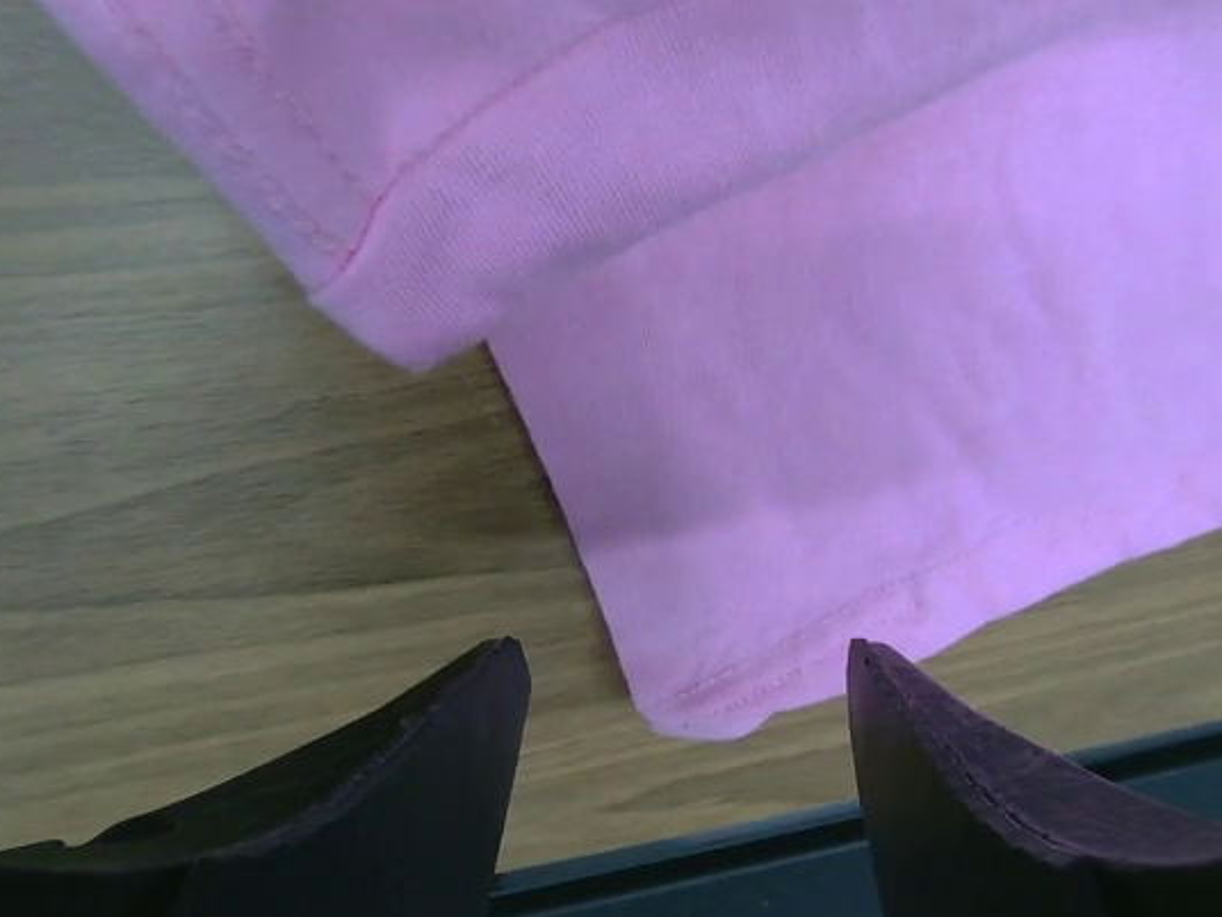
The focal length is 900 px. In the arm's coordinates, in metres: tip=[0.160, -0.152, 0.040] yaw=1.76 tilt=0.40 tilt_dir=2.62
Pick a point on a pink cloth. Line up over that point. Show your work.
Pink cloth: pixel (899, 318)
Spot straight below the gripper: (650, 564)
Offset right in the picture ≈ 0.048 m
Offset up in the picture ≈ 0.044 m
Picture right, in the arm's axes = (cos(yaw), sin(yaw)) = (cos(1.76), sin(1.76)) = (-0.188, 0.982)
Picture up, in the arm's axes = (-sin(yaw), cos(yaw)) = (-0.982, -0.188)
Move = offset right × picture right + offset up × picture up = 0.048 × (-0.188, 0.982) + 0.044 × (-0.982, -0.188) = (-0.052, 0.039) m
New position = tip + move = (0.160, -0.152) + (-0.052, 0.039) = (0.108, -0.113) m
Length of the move = √((-0.052)² + 0.039²) = 0.065 m
Lined up to begin with (within 0.02 m)? 0.065 ≥ 0.02, so no
